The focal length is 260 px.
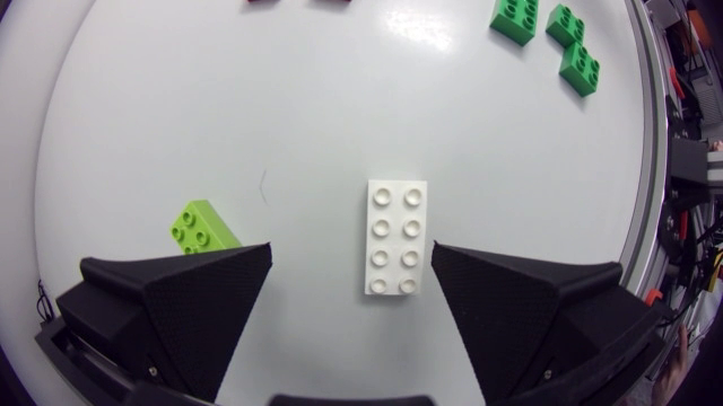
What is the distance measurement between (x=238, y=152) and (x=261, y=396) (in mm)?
207

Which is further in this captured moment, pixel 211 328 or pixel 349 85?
pixel 349 85

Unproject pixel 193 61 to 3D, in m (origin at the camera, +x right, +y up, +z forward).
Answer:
(-0.127, 0.099, 0.163)

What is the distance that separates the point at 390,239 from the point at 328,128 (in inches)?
2.96

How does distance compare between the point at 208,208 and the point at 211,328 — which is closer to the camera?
the point at 211,328

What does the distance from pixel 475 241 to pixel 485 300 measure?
8.4 cm

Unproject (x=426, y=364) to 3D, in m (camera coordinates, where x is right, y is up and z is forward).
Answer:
(0.056, -0.131, 0.146)

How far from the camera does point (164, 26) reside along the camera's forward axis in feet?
0.552

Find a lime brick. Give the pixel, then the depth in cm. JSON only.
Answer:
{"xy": [206, 229], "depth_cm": 13.9}

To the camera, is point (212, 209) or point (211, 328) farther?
point (212, 209)

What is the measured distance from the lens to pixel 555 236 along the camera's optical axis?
13.8 cm

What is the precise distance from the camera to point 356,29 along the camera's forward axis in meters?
0.152

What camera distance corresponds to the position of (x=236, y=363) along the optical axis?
0.520ft

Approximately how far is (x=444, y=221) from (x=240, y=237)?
131mm

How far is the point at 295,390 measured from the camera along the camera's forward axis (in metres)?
0.154

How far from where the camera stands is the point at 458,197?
0.146m

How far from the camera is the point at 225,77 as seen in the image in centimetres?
16.0

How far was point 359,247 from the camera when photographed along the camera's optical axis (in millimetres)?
151
